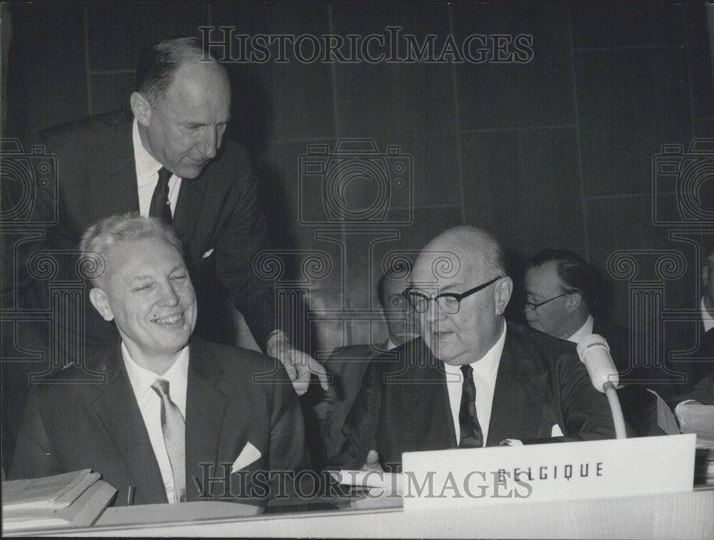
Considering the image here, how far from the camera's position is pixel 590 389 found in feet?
6.14

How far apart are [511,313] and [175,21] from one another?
1.08 metres

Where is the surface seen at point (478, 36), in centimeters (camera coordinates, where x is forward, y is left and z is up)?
(195, -31, 59)

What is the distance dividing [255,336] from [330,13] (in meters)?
0.81

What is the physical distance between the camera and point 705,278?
2.04 meters

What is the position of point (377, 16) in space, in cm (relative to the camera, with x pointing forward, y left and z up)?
(192, -5, 63)

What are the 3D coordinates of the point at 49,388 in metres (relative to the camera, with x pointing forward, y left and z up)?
(1.76, 0.70, -0.27)

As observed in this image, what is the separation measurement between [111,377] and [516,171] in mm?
1103

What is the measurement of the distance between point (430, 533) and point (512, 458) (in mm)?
239

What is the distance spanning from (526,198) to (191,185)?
2.73ft

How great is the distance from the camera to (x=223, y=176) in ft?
6.07

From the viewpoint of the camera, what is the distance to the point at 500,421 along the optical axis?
186 cm

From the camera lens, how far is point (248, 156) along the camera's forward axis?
6.10ft

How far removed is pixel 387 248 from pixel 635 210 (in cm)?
67

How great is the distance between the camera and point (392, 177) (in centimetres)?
190

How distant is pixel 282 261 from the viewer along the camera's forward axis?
6.08ft

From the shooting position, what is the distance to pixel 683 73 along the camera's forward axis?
2.04 meters

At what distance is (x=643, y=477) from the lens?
1697 mm
